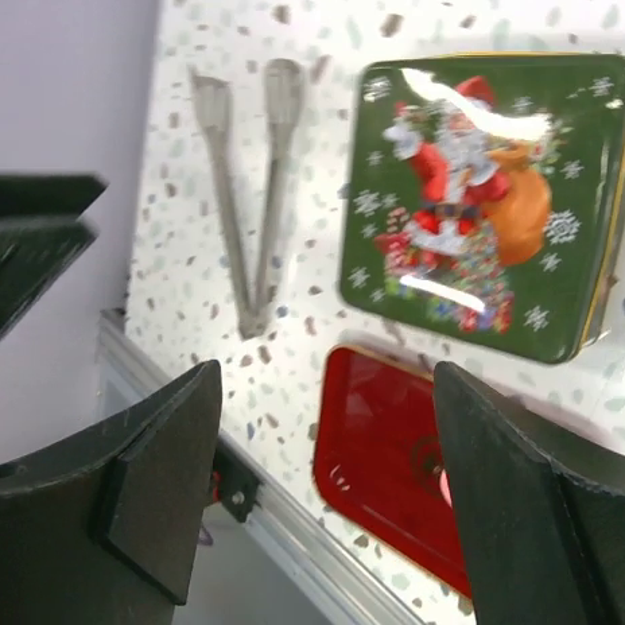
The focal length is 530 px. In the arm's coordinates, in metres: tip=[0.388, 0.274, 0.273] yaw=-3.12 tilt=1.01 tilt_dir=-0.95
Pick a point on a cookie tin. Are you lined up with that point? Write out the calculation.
Cookie tin: at (496, 160)
Spot straight below the gripper: (565, 314)
Offset right in the image ≈ -0.039 m
Offset up in the image ≈ 0.087 m
Image right, in the arm's axes = (cos(yaw), sin(yaw)) = (cos(-3.12), sin(-3.12)) = (-1.000, -0.022)
Image up, in the arm's axes = (-sin(yaw), cos(yaw)) = (0.022, -1.000)
Move = offset right × image right + offset up × image up = -0.039 × (-1.000, -0.022) + 0.087 × (0.022, -1.000) = (0.041, -0.086) m
Target = tip + move = (0.388, 0.274) + (0.041, -0.086) = (0.429, 0.188) m
Length of the move = √(0.041² + (-0.086)²) = 0.095 m
Lined up (within 0.02 m)? 0.095 ≥ 0.02, so no
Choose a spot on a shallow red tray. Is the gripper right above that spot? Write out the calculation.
Shallow red tray: at (379, 464)
Spot straight below the gripper: (565, 314)
Offset right in the image ≈ -0.179 m
Offset up in the image ≈ -0.155 m
Image right, in the arm's axes = (cos(yaw), sin(yaw)) = (cos(-3.12), sin(-3.12)) = (-1.000, -0.022)
Image up, in the arm's axes = (-sin(yaw), cos(yaw)) = (0.022, -1.000)
Move = offset right × image right + offset up × image up = -0.179 × (-1.000, -0.022) + (-0.155) × (0.022, -1.000) = (0.176, 0.159) m
Target = tip + move = (0.388, 0.274) + (0.176, 0.159) = (0.564, 0.433) m
Length of the move = √(0.176² + 0.159²) = 0.237 m
Lined up (within 0.02 m)? 0.237 ≥ 0.02, so no
